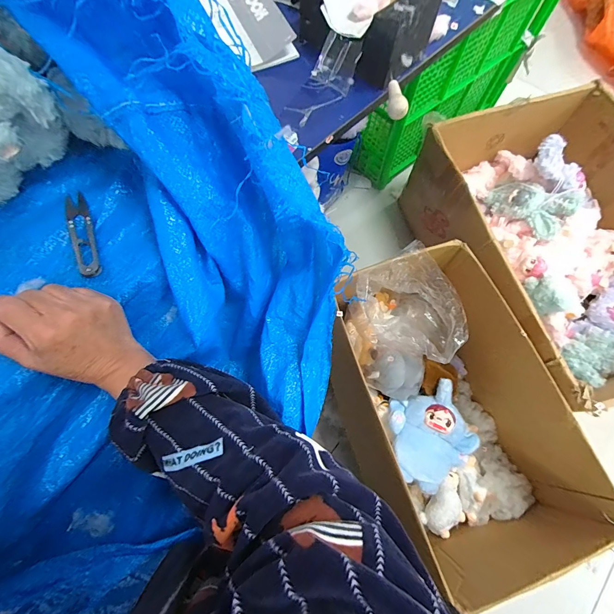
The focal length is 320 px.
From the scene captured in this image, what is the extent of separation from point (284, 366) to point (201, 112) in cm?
28.5

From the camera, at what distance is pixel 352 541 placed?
203mm

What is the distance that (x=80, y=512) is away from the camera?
401 mm

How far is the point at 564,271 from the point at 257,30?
83.9 cm

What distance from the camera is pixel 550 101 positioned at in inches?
31.18

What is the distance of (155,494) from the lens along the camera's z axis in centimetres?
39.2

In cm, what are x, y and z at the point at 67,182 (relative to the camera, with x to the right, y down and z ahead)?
(-26.5, -13.8, 35.9)

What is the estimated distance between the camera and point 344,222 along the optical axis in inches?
38.45

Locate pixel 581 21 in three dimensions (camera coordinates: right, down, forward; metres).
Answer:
(1.077, -1.121, 1.276)

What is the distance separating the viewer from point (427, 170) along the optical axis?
2.635 feet

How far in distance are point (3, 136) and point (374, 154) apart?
857 mm

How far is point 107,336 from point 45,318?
0.05m

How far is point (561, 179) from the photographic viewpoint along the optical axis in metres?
0.82

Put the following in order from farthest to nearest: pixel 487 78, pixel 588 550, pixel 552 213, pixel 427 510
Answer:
pixel 487 78, pixel 552 213, pixel 427 510, pixel 588 550

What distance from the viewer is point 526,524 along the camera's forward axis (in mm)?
615

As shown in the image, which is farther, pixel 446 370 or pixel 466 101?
pixel 466 101

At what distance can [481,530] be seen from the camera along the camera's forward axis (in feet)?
2.14

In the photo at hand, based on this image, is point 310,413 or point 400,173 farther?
point 400,173

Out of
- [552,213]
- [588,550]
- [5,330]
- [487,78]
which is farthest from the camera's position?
[487,78]

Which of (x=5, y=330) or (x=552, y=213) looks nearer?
(x=5, y=330)

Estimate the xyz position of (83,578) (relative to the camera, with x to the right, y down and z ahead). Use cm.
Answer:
(-23.1, 28.1, 33.7)

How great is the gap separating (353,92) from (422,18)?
0.343 feet
